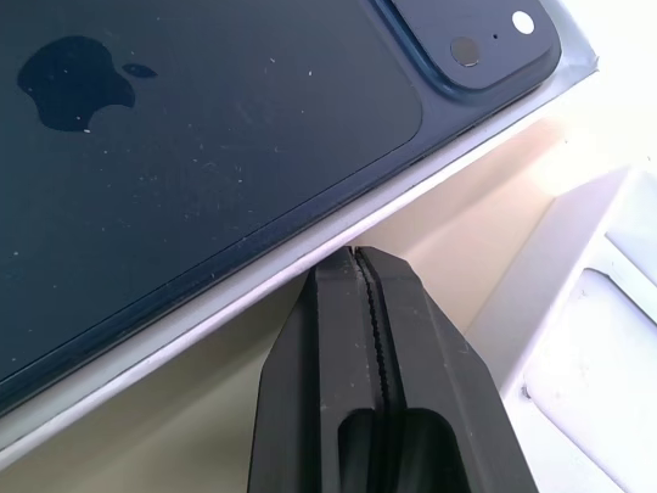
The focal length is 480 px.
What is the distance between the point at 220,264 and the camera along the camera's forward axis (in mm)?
76

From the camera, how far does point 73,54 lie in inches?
3.00

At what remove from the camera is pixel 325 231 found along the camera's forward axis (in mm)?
86

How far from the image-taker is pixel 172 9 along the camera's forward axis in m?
0.083

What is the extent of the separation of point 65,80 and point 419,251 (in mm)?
84

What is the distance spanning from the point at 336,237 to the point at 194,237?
0.079 ft

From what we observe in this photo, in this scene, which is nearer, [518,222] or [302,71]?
[302,71]

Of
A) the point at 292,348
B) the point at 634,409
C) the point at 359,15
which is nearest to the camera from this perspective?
the point at 292,348

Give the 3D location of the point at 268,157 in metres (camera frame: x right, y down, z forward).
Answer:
(-0.010, -0.015, 0.082)

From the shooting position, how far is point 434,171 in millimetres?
96

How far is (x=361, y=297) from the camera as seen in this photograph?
7.6 centimetres

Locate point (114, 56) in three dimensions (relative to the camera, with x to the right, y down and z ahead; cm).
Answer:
(-3.6, -3.2, 7.8)

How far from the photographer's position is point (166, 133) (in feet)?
0.254

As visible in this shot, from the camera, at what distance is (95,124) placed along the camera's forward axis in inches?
2.94

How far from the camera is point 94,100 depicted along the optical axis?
75 millimetres

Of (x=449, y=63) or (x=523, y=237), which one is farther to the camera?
(x=523, y=237)

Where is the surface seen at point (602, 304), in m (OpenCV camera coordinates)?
(0.078, 0.017, 0.139)

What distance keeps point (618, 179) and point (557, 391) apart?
5.6 cm

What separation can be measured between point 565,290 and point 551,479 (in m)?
0.048

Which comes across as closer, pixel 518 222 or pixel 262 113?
pixel 262 113

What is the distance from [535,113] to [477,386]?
68 millimetres

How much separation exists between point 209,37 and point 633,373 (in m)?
0.138

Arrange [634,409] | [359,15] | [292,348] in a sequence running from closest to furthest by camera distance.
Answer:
[292,348] < [359,15] < [634,409]
